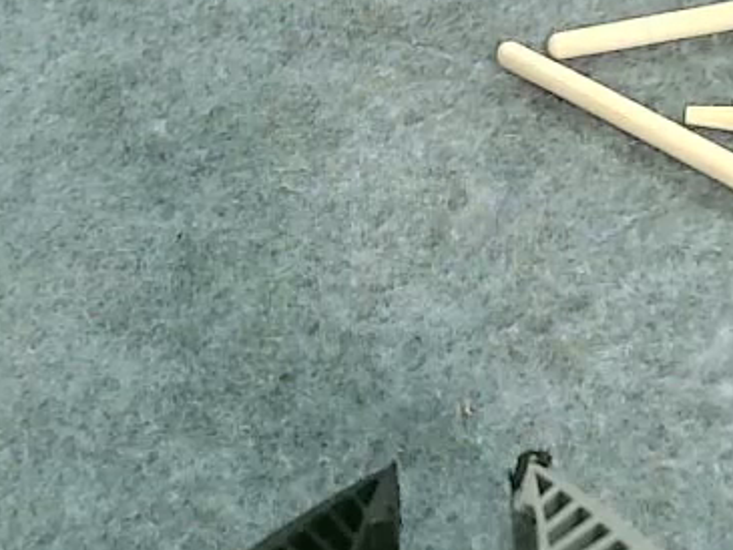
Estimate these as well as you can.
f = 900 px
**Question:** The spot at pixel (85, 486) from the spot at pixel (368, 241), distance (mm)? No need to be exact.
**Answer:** Around 76 millimeters, point to point.

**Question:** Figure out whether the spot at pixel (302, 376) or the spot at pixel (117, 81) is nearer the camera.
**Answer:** That's the spot at pixel (302, 376).

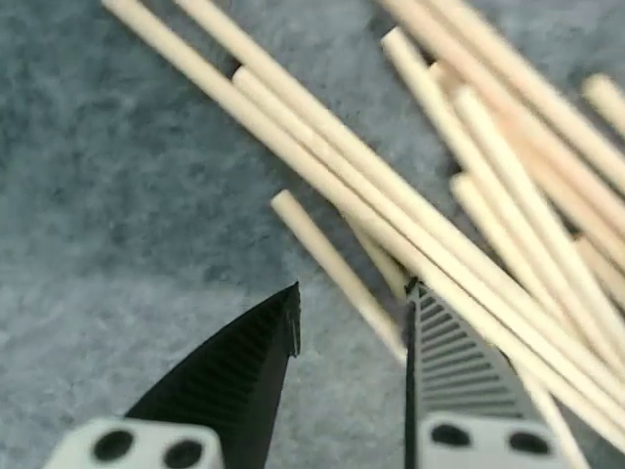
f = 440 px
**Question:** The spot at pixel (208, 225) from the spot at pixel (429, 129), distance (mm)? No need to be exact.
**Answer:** Around 63 millimeters, point to point.

